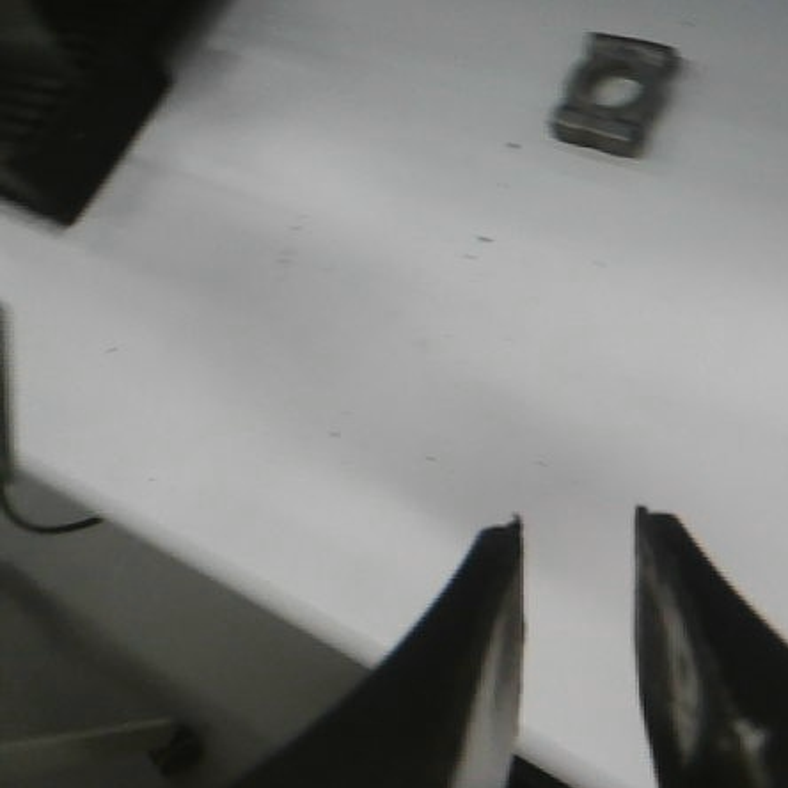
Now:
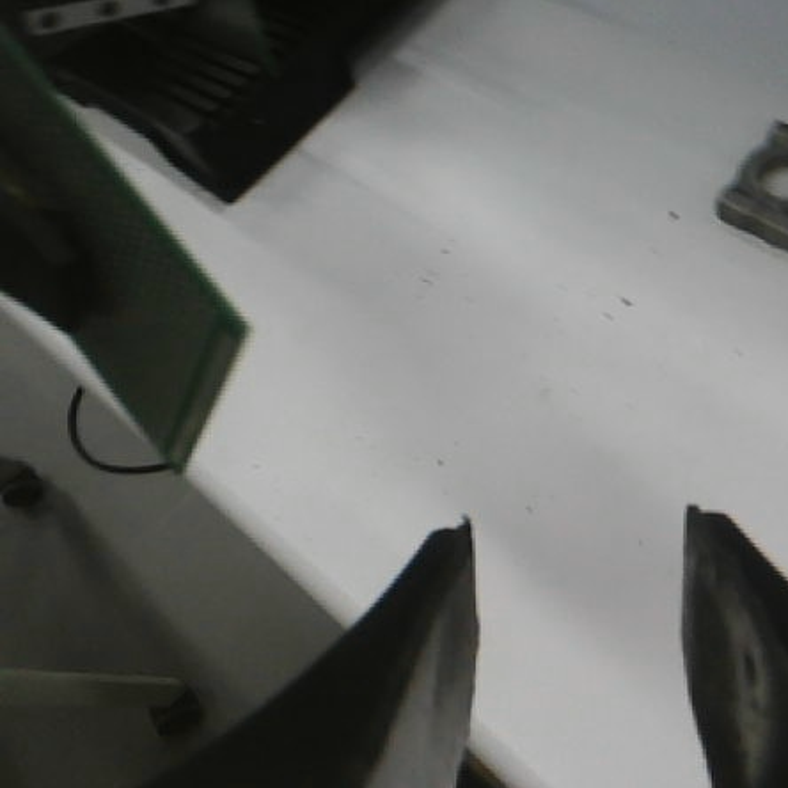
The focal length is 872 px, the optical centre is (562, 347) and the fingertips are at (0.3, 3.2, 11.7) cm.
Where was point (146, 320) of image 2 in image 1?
out of view
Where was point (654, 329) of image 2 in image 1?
[516, 260]
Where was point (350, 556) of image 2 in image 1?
[268, 546]
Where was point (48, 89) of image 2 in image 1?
out of view
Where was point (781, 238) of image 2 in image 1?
[617, 145]
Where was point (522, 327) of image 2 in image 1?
[388, 286]
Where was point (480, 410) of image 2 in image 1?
[364, 376]
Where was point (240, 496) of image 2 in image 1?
[142, 511]
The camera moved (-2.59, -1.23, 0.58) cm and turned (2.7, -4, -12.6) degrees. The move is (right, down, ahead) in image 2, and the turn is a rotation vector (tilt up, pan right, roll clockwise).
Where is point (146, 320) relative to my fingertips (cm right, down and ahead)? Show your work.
Match in image 1: out of view, so can't triangulate
Depth by eye: about 15.5 cm
Right of the camera = (x - centre x) * depth / focal length = (146 - 562) * 15.5 / 872 = -7.4 cm
Down from the camera = (y - centre y) * depth / focal length = (320 - 347) * 15.5 / 872 = -0.5 cm
Offset = (right, down, depth) - fingertips = (-7.4, -0.5, 15.5) - (0.3, 3.2, 11.7) = (-7.7, -3.7, 3.8) cm
If I closed now, would that point be between the fingertips? no
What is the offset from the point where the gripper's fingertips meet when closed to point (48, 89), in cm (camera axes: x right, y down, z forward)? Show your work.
Match in image 1: out of view, so can't triangulate
Depth by eye: about 14.5 cm
Right of the camera: about -8.4 cm
Down from the camera: about -4.2 cm
Offset = (right, down, depth) - fingertips = (-8.4, -4.2, 14.5) - (0.3, 3.2, 11.7) = (-8.7, -7.4, 2.8) cm
If I closed now, would that point be between the fingertips? no
